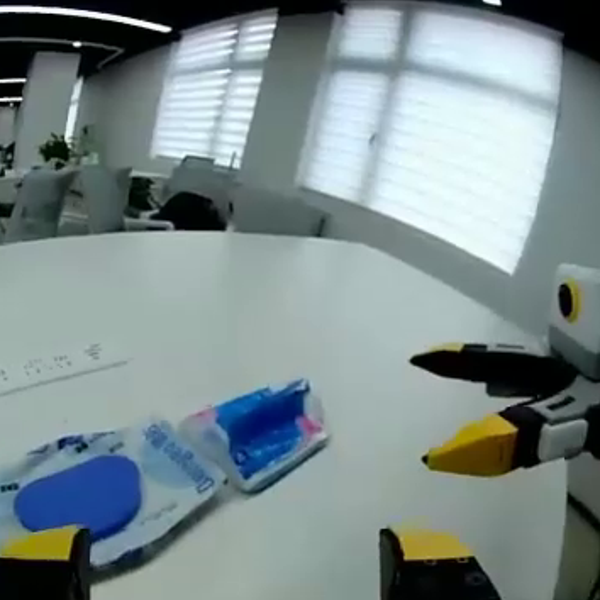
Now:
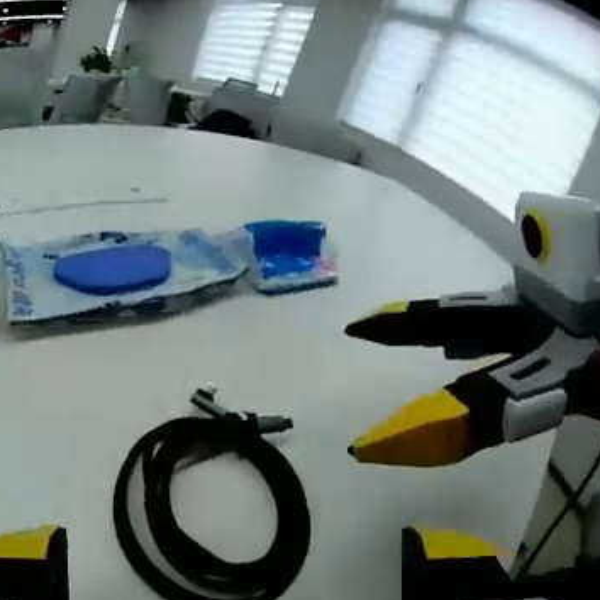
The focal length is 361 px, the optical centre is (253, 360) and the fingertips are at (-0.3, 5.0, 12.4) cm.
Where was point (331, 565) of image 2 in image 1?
out of view
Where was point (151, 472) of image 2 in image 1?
out of view
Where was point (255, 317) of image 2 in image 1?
[242, 529]
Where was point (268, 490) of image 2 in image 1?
out of view
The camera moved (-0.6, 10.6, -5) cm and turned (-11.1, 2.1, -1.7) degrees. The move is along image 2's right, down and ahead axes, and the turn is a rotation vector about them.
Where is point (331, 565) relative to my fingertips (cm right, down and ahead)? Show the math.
Same point in image 1: out of view, so can't triangulate
Depth ≈ 20.6 cm
Right of the camera ≈ 5.1 cm
Down from the camera ≈ 13.5 cm
Offset = (right, down, depth) − fingertips = (5.1, 13.5, 20.6) − (-0.3, 5.0, 12.4) = (5.4, 8.5, 8.2) cm
Between the fingers? no
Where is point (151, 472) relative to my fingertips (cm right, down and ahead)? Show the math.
Same point in image 1: out of view, so can't triangulate
Depth ≈ 21.3 cm
Right of the camera ≈ -6.4 cm
Down from the camera ≈ 7.0 cm
Offset = (right, down, depth) − fingertips = (-6.4, 7.0, 21.3) − (-0.3, 5.0, 12.4) = (-6.1, 2.0, 8.9) cm
Between the fingers? no
